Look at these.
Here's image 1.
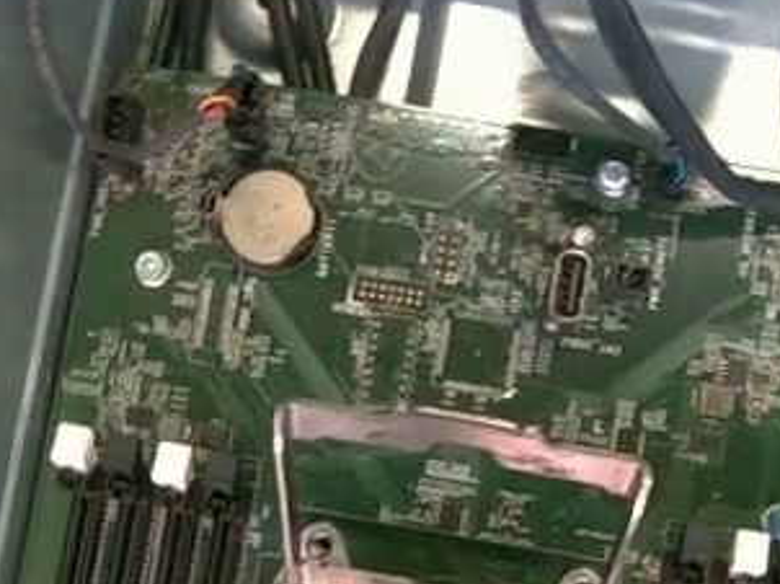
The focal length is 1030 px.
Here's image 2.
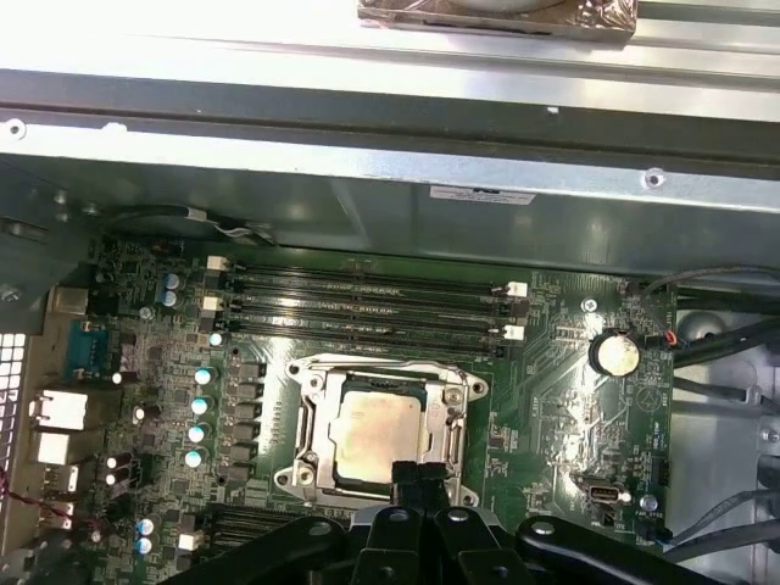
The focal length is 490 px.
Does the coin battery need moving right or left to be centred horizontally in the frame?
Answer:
left
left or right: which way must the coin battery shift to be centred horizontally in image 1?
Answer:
right
